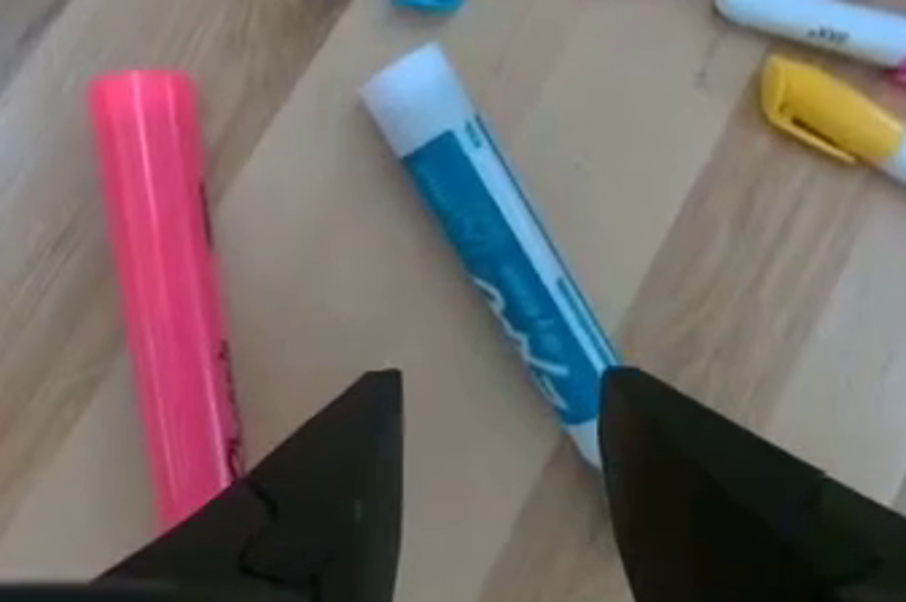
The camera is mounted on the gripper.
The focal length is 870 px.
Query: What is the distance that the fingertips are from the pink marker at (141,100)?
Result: 8.6 centimetres.
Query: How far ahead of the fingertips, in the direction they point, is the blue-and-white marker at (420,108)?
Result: 6.9 centimetres.
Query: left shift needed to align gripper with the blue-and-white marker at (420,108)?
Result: Yes.
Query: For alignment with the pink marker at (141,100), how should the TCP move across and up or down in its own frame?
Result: 6.0 centimetres left / 3.0 centimetres up.
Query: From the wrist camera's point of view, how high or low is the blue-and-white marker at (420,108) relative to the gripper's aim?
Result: 2.6 centimetres up.
